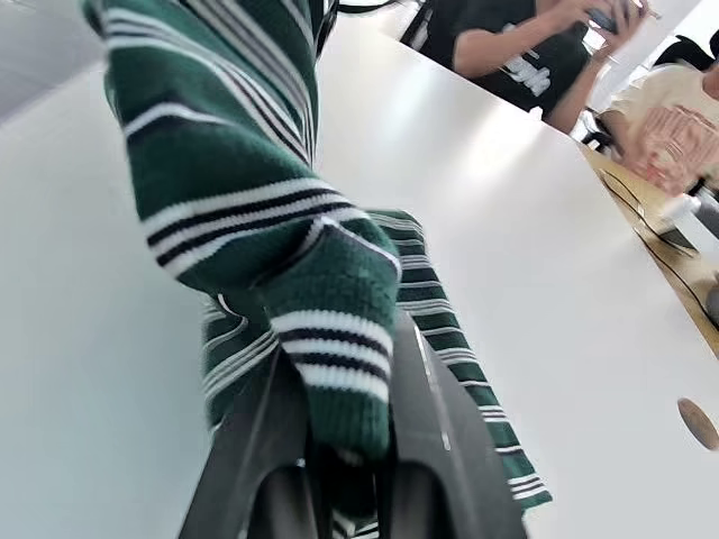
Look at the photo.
Q: Guess how far the spot at x=210, y=341 is from the lens.
A: Approx. 163 millimetres.
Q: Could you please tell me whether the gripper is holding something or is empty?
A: The gripper is holding part of a striped green garment.
Q: Tell which is farther away: the point located at x=258, y=168 or the spot at x=89, y=279.
A: The spot at x=89, y=279.
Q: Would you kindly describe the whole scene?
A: A dark gripper is pinching a green knitted garment with white and dark stripes above a white table. Part of the fabric is raised toward the camera while the rest is lower down by the tabletop. In the background, two people are near the far side of the table, and one of them is holding up a phone-like device.
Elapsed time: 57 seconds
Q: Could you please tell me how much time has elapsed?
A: The elapsed time is 57 seconds.
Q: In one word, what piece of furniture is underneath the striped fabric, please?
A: Table
